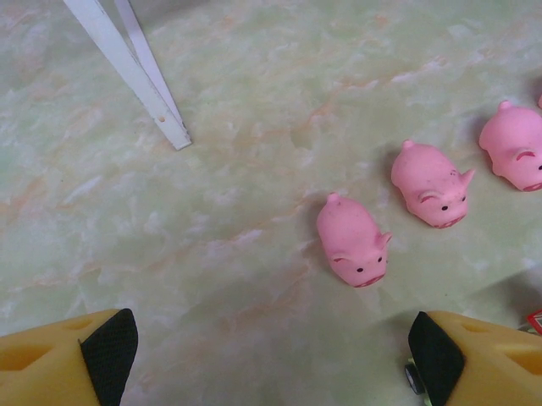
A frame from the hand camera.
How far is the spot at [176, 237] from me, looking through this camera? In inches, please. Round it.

8

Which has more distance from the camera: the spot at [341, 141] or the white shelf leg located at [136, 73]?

spot at [341, 141]

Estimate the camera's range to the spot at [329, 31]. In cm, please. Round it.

26

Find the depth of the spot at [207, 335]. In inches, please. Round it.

7

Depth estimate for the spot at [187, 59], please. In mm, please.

264

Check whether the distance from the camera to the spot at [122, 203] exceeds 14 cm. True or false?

True.

